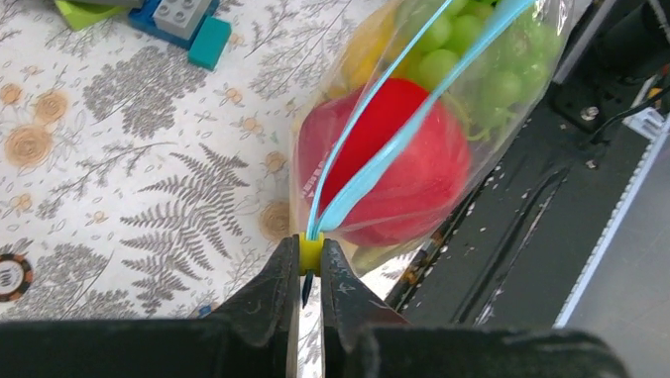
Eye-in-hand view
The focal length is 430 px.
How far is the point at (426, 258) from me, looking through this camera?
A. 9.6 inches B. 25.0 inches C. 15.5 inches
C. 15.5 inches
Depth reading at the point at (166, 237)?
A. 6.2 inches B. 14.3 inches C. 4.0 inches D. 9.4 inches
B. 14.3 inches
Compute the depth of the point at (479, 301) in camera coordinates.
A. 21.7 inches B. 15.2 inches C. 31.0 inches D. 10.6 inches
B. 15.2 inches
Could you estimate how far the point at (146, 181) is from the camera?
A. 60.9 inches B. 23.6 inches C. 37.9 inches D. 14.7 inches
D. 14.7 inches
